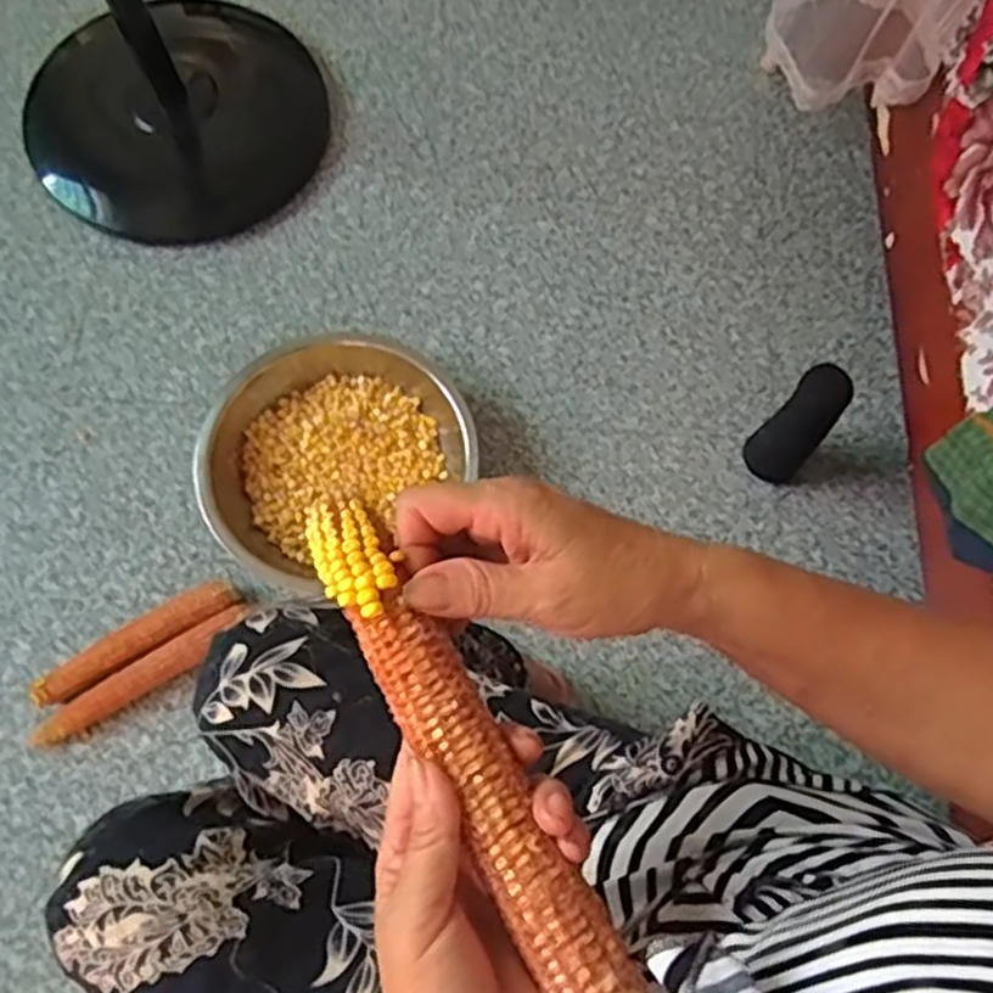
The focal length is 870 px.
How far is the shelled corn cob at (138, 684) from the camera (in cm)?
85.3
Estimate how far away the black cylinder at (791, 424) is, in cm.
90.2
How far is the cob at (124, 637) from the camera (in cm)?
86.3
